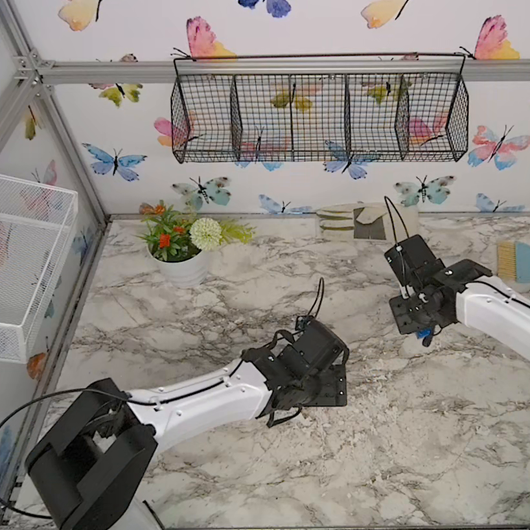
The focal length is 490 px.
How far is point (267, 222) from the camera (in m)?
1.241
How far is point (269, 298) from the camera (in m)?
1.084
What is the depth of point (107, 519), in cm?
46.3
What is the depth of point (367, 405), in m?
0.922
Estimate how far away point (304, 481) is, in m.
0.838
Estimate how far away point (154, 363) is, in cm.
97.7
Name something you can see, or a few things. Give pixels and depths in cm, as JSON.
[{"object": "blue dustpan brush", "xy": [517, 262], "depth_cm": 113.8}, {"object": "potted flower plant", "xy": [169, 235], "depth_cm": 97.7}]
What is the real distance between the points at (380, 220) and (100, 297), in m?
0.682
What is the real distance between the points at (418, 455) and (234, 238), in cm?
55.1
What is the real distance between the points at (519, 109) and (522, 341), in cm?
68.0
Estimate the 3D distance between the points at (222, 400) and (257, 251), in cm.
65.1
